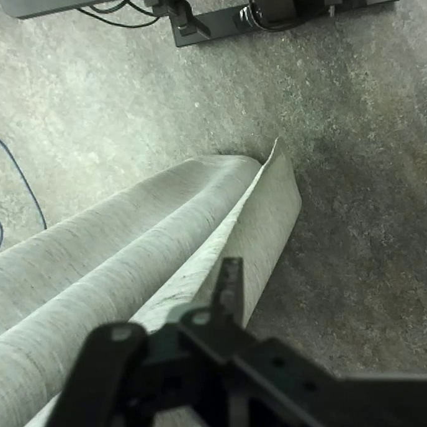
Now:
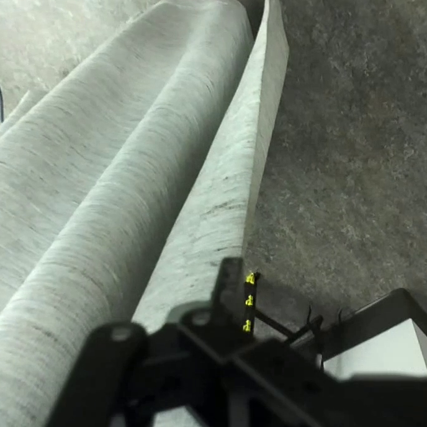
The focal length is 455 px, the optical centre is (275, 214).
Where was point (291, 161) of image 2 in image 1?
[307, 323]
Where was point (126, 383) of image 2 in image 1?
on the gripper
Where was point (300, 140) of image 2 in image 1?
[317, 302]
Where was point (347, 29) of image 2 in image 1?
[366, 203]
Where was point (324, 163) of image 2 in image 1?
[340, 328]
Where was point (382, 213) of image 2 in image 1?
hidden
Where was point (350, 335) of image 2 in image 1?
out of view
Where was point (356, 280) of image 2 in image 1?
out of view
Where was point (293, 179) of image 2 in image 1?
[308, 342]
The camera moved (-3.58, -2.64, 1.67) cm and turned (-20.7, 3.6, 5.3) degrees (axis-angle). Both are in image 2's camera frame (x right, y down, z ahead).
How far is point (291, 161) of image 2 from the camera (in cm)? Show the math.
Match in image 1: (307, 323)
Lens distortion: small
Without the rotation = (307, 323) rotated by (20.7, -3.6, -5.3) degrees = (280, 154)
Disparity in x = 280 − 291 = -11 px
Pixels from centre = 280 − 275 = 5 px
Depth = (focal length × move right − pixels from centre × move ahead) / disparity = (455 × (-3.58) − 5 × 1.67) / (-11) = (-1628.9 − 8.35) / (-11) = -1637.25 / (-11) = 148.8 cm
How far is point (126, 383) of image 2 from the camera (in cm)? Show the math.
Match in image 1: it moves with the camera, so can't triangulate
Depth ≈ 9.6 cm
